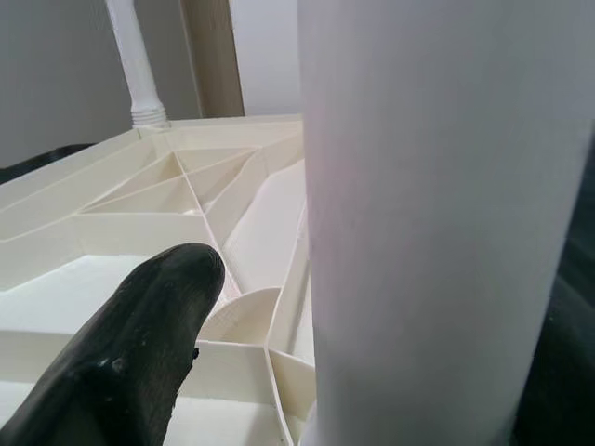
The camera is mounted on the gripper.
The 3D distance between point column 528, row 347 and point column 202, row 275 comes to 6.2 cm.
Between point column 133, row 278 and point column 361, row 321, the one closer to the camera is point column 361, row 321.
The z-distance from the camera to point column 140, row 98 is 53.0 cm.
